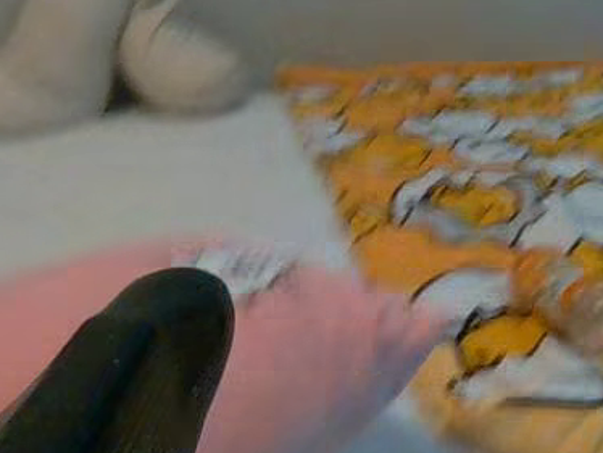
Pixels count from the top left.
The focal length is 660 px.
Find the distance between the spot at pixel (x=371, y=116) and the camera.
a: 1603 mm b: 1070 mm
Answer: b: 1070 mm
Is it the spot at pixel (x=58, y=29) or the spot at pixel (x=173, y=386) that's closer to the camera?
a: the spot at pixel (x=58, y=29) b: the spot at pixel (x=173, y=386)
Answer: b: the spot at pixel (x=173, y=386)
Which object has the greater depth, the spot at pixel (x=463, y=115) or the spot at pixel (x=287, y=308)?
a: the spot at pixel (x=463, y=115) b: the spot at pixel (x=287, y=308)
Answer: a: the spot at pixel (x=463, y=115)
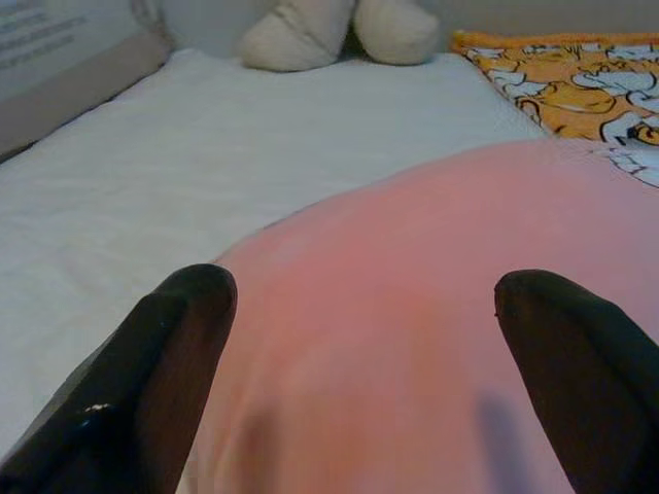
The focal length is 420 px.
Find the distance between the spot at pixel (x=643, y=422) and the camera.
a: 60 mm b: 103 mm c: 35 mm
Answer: a: 60 mm
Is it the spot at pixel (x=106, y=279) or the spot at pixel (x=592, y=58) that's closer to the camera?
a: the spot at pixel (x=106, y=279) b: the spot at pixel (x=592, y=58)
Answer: a: the spot at pixel (x=106, y=279)
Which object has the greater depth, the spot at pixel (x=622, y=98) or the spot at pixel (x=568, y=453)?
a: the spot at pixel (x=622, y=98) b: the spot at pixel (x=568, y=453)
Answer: a: the spot at pixel (x=622, y=98)
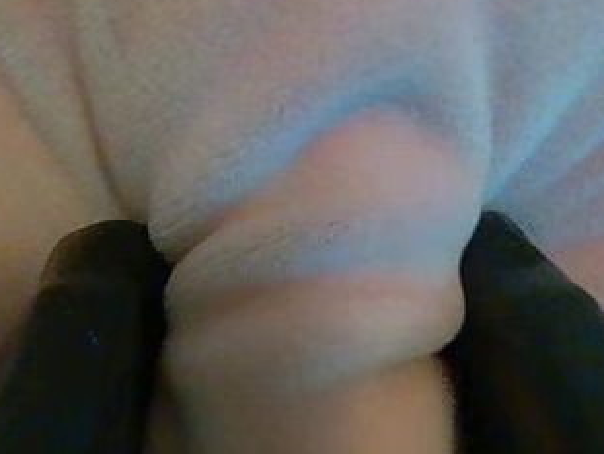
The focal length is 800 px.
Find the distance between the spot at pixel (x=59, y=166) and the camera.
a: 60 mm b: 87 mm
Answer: b: 87 mm
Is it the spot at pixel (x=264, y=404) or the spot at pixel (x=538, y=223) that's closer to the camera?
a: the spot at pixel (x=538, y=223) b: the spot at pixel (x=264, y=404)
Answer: b: the spot at pixel (x=264, y=404)
